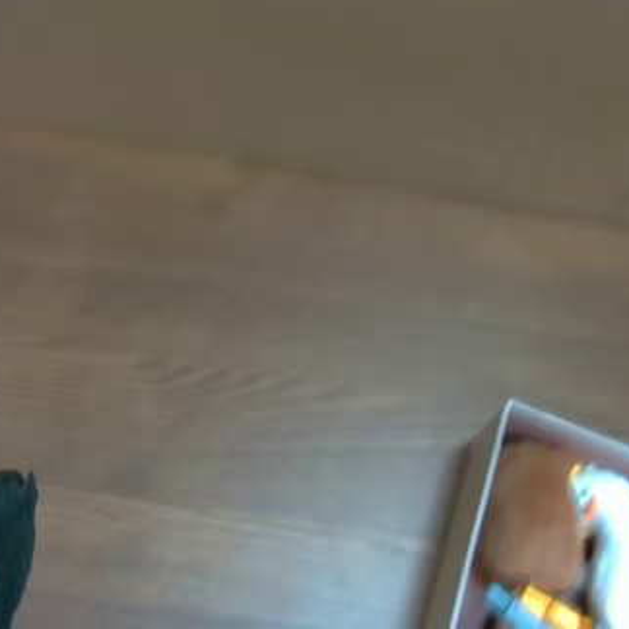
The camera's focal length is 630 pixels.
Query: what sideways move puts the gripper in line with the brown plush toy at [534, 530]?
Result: right by 12.8 centimeters
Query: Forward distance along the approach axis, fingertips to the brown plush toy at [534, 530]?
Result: around 24.1 centimeters
